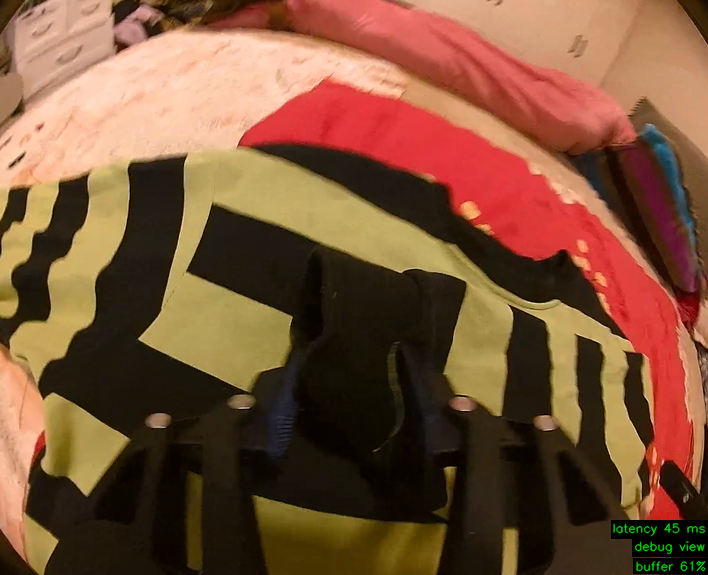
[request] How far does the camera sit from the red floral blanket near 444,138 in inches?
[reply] 10.6
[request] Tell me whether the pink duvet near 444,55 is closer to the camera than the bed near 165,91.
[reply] No.
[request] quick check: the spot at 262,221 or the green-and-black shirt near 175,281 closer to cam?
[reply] green-and-black shirt near 175,281
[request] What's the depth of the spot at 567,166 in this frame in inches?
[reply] 19.8
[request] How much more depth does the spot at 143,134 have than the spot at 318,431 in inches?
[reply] 3.1
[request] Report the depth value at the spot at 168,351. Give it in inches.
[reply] 3.9
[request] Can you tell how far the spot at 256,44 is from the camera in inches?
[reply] 15.4
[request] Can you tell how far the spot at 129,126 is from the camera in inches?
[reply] 7.3
